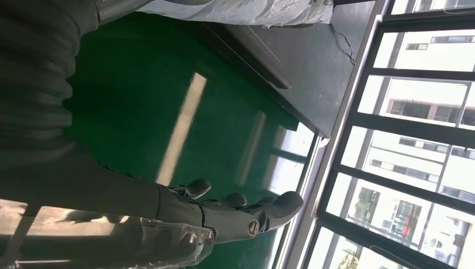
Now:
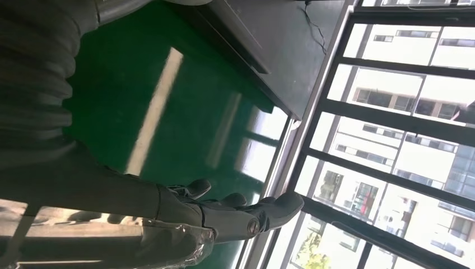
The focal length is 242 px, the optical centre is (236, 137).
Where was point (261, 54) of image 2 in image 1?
[281, 68]
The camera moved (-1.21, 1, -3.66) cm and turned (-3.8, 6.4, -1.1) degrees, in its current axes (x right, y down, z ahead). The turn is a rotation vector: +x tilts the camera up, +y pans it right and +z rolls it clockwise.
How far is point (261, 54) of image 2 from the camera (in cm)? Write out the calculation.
Same point in image 1: (281, 68)
Lens distortion: small
Corrected for the turn = (281, 68) rotated by (3.8, -6.4, 1.1) degrees = (256, 52)
Parallax in x = 256 - 261 = -5 px, too small to triangulate
Depth by eye ≈ 42.4 cm
